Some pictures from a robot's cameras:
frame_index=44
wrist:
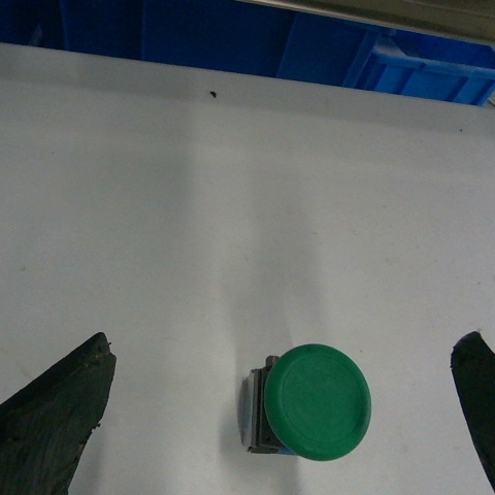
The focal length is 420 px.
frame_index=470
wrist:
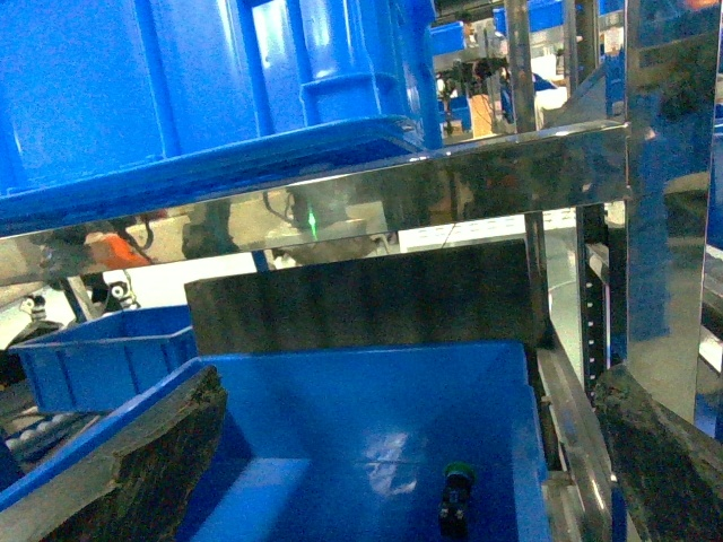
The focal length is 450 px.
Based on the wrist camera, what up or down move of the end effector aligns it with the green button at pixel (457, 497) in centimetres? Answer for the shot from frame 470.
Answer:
Estimate: 37.4 cm down.
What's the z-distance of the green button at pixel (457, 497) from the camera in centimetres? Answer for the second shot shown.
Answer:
Estimated at 48.5 cm.
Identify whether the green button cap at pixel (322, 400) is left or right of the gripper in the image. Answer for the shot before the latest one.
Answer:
right
